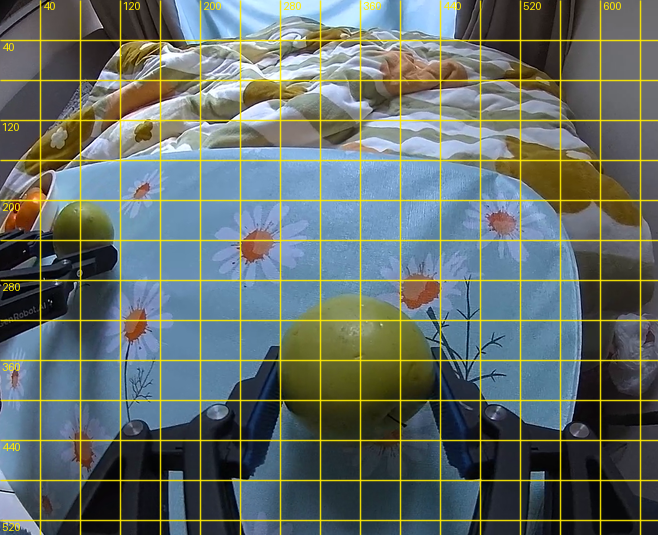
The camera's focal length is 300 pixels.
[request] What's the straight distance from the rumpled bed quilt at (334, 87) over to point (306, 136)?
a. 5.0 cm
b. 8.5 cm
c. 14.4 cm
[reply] c
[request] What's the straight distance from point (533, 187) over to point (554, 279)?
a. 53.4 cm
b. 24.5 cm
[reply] b
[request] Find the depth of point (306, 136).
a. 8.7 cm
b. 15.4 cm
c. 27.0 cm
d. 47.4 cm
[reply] d
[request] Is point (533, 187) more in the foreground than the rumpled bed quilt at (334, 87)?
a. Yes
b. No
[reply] a
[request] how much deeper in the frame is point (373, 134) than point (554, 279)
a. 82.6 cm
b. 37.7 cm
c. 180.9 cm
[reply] b
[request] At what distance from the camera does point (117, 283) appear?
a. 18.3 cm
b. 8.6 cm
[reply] a
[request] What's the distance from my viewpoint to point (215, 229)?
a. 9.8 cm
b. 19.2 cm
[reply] b
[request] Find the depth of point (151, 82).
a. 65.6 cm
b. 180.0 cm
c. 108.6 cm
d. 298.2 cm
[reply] a
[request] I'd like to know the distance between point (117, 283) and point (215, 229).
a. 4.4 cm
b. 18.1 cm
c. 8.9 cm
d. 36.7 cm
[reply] c
